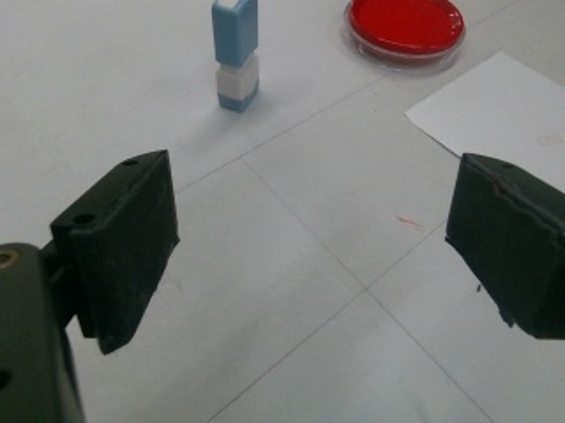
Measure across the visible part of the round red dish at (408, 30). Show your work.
True span ≈ 7.3 cm
Edge pixels: (348, 32), (463, 32)
Span in pixels = 463 - 348 = 115 px
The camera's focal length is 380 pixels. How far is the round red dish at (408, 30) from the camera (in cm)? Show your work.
Distance from the camera = focal length · true span / span in pixels = 380 · 7.3 / 115 = 24.1 cm
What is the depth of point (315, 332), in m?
0.153
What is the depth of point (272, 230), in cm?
17.7
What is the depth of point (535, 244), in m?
0.077
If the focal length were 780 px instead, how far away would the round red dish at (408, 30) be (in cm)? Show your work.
Distance from the camera = focal length · true span / span in pixels = 780 · 7.3 / 115 = 49.5 cm
